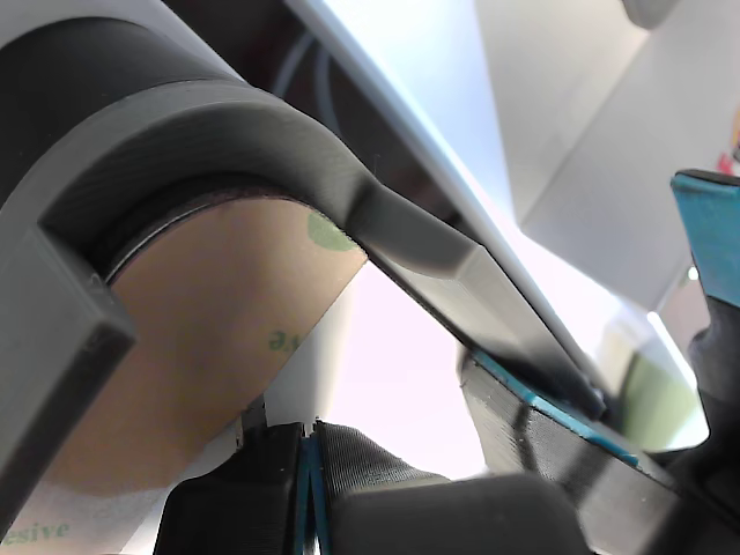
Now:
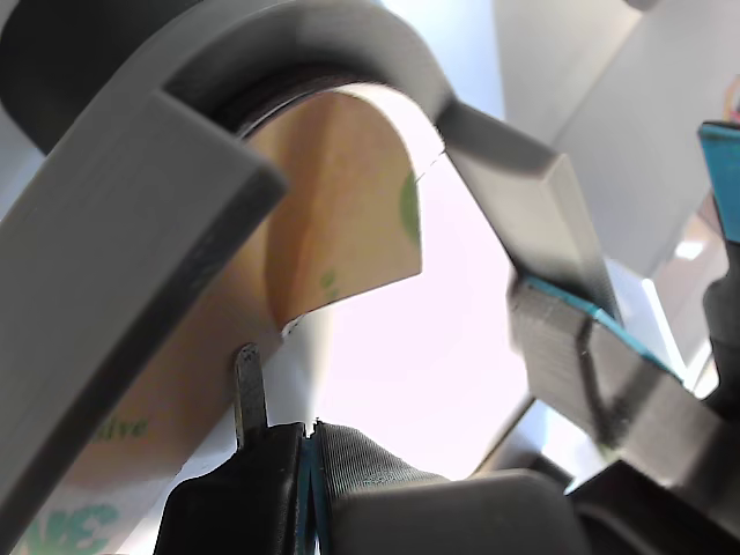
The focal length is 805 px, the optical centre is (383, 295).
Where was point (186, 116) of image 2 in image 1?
[49, 259]
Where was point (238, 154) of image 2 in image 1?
[82, 309]
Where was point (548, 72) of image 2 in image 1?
[548, 99]
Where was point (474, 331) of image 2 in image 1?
[422, 406]
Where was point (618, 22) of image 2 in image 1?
[623, 41]
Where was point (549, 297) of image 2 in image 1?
[492, 378]
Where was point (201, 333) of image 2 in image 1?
[108, 442]
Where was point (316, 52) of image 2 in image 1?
[200, 163]
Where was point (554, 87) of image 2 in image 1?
[555, 113]
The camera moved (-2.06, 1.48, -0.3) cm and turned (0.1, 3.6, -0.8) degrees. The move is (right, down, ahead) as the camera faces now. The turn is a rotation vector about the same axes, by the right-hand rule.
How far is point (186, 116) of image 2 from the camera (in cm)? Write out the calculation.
Match in image 1: (49, 259)
Lens distortion: too large to triangulate
Estimated depth ≈ 8.1 cm
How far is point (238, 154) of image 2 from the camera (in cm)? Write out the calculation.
Match in image 1: (82, 309)
Lens distortion: too large to triangulate
Estimated depth ≈ 7.6 cm
